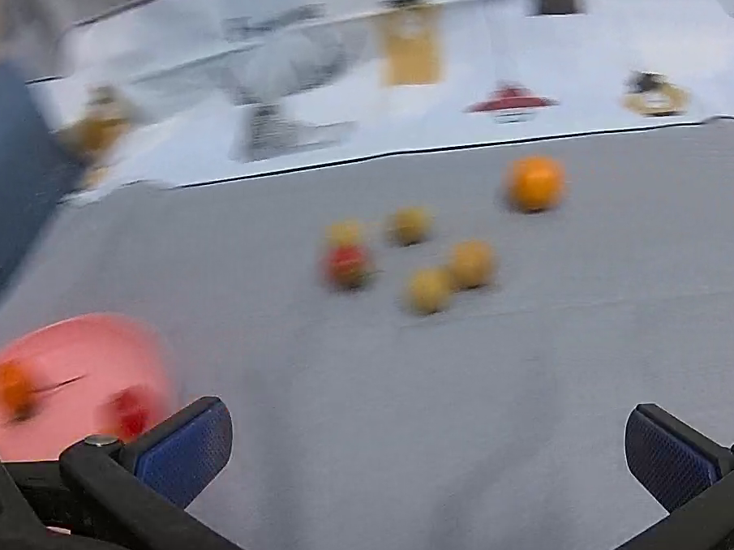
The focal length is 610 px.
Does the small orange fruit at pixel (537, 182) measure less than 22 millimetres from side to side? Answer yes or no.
No.
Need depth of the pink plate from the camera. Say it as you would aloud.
Three hundred seventy-three millimetres.
